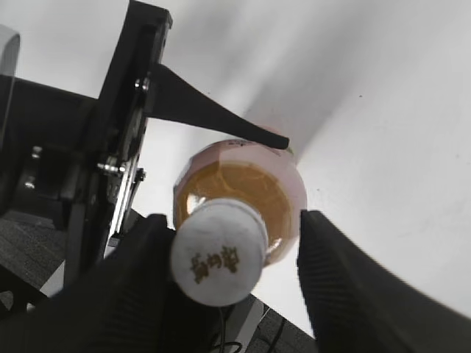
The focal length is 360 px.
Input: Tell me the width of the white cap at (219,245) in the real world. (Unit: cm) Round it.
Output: approx. 3 cm
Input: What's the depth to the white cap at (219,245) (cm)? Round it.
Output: approx. 11 cm
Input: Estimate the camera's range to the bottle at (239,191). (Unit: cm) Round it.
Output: approx. 14 cm
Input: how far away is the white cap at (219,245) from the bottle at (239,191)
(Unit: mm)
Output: approx. 38 mm
